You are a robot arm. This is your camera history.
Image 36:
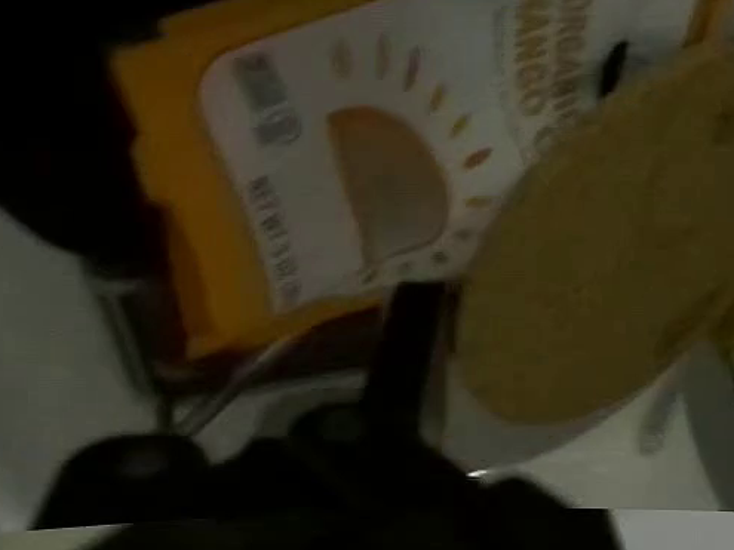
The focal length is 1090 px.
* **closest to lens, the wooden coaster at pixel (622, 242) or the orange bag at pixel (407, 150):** orange bag
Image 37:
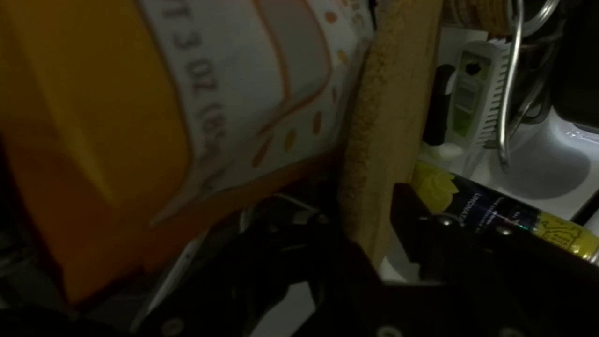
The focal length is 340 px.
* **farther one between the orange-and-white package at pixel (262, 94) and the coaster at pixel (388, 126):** coaster
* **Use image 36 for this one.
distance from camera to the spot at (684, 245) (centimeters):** 41.7
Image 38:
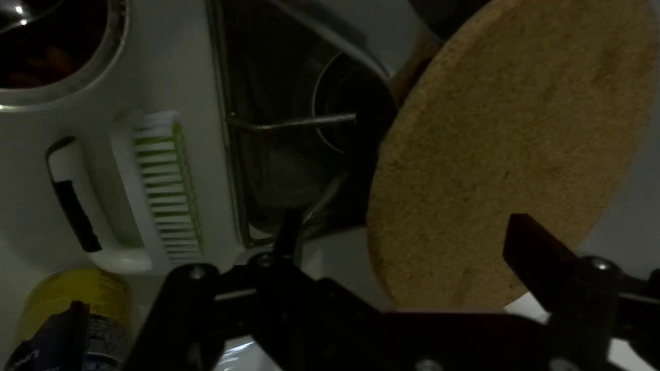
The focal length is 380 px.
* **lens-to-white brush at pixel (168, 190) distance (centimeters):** 20.4
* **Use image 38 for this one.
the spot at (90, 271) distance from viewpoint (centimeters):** 23.1
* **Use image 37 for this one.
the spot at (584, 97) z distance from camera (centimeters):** 33.7
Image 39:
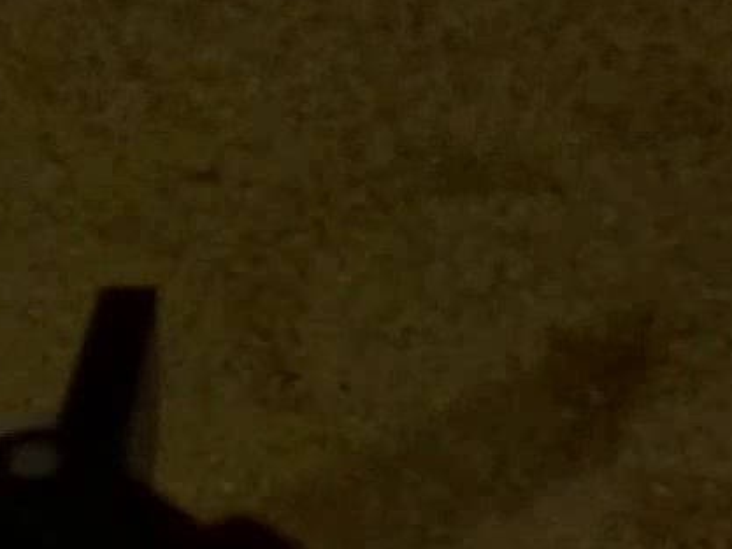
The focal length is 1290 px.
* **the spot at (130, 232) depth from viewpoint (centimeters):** 20.6
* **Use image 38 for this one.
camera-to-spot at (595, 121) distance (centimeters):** 19.8
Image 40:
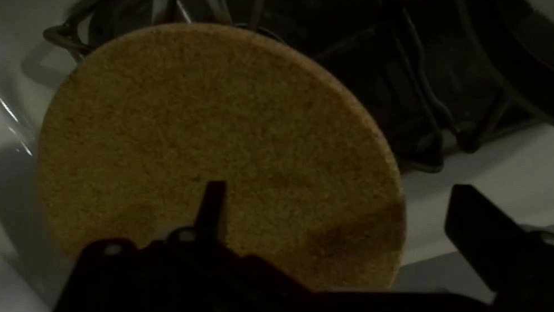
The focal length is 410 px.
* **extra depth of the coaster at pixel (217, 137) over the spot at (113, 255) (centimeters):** 7.5
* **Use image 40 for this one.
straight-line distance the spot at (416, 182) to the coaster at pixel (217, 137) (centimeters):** 17.6
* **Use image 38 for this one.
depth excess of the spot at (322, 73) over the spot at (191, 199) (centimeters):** 5.2
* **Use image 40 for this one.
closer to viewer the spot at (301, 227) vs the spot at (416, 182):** spot at (301, 227)
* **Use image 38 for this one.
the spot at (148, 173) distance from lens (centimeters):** 19.6
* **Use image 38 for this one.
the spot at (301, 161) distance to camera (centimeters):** 29.0
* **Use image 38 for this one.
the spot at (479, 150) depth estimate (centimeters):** 16.5
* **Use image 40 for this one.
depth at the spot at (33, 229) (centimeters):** 31.9
